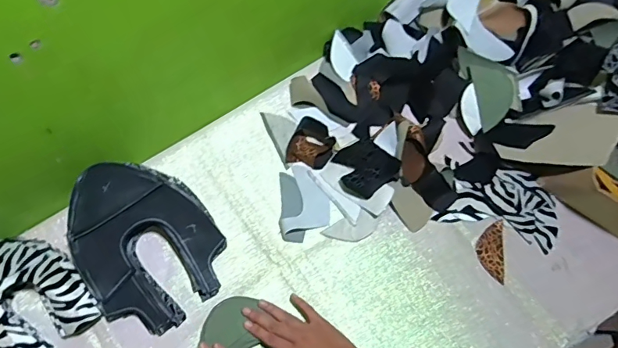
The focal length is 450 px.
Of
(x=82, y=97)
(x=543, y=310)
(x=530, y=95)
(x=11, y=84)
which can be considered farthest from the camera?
(x=530, y=95)

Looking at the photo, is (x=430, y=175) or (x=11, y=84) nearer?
(x=11, y=84)

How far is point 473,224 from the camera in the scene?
71.3 centimetres

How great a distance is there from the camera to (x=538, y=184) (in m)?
0.737

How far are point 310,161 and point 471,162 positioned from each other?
26.4 cm

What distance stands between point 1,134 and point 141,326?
31.6 cm

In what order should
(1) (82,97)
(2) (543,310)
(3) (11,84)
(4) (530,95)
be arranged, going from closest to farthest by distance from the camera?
(3) (11,84) < (1) (82,97) < (2) (543,310) < (4) (530,95)

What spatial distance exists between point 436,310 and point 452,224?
13.8 centimetres

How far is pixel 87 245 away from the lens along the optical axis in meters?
0.596

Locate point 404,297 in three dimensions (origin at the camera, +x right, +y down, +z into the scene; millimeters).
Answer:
(143, 187, 667)

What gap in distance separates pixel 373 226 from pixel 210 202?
259 millimetres

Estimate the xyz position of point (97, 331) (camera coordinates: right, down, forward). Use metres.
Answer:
(-0.310, 0.232, 0.631)

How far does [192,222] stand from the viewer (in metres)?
0.654

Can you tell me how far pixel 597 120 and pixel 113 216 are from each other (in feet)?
2.339

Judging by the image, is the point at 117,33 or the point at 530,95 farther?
the point at 530,95

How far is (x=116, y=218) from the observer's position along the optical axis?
61.2 centimetres

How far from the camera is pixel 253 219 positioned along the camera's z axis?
0.709 meters

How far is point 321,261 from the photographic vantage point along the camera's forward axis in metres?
0.682

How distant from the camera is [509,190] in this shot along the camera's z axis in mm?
733

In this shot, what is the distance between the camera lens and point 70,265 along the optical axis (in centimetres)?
62.4

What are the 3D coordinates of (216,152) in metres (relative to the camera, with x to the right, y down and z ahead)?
(-0.154, -0.033, 0.752)

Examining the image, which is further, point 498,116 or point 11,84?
point 498,116

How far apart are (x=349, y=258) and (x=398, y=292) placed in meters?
0.088
